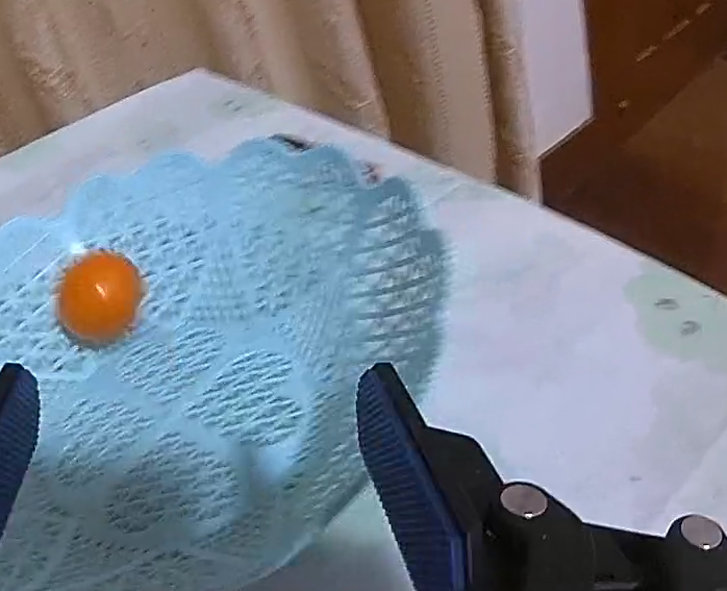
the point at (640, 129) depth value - 169.1cm
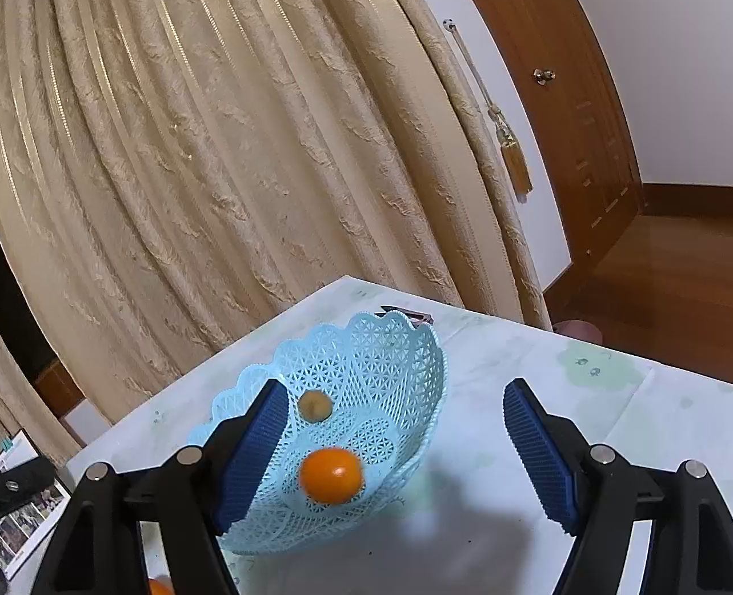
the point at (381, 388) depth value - 27.8cm
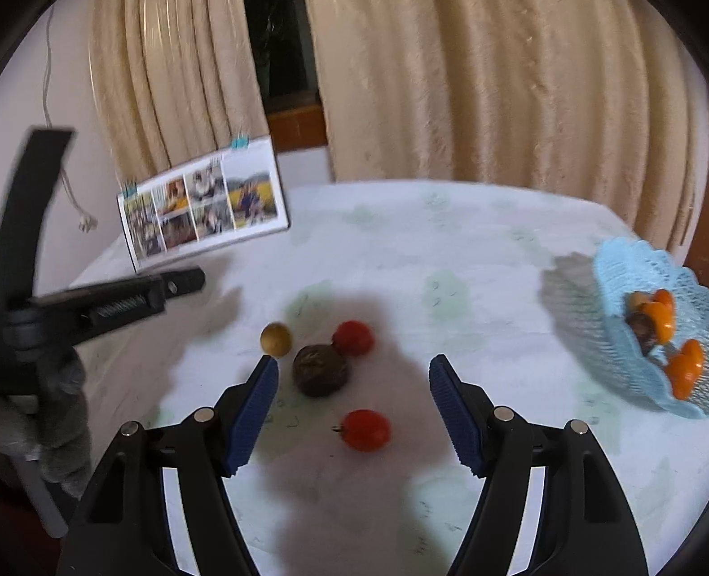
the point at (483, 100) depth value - 42.6cm
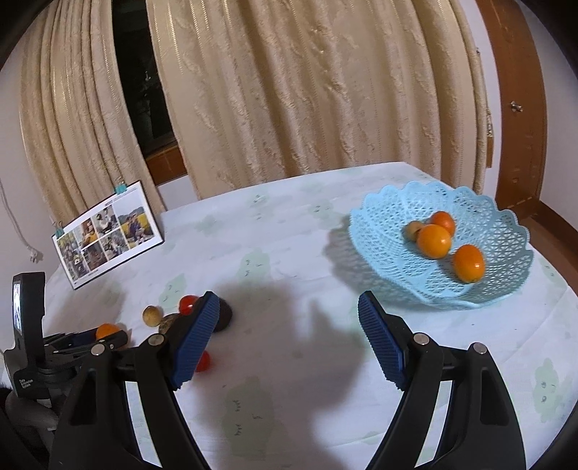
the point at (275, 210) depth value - 41.5cm
